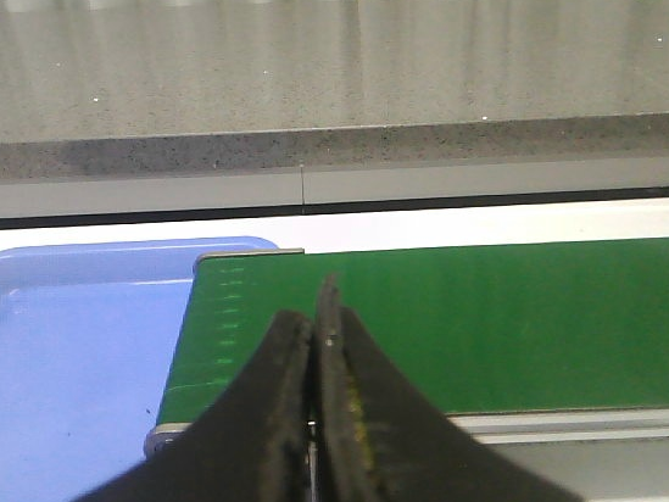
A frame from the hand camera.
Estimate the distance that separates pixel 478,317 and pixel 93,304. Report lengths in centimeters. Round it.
31 cm
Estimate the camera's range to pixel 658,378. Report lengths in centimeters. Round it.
33 cm
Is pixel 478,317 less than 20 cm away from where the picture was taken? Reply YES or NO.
NO
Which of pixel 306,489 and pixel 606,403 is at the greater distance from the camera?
pixel 606,403
